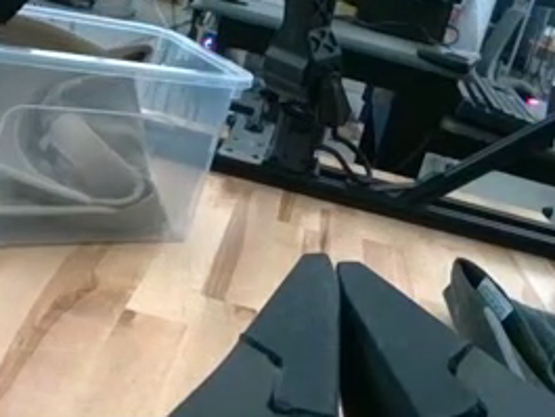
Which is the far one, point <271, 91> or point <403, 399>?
Point <271, 91>

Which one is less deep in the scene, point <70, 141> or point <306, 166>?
Point <70, 141>

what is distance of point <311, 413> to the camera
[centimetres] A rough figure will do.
Roughly 6 cm

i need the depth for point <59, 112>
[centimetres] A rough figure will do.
Roughly 44 cm

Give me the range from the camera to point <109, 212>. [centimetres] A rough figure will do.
Roughly 49 cm

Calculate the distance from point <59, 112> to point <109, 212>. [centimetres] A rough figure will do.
Roughly 8 cm

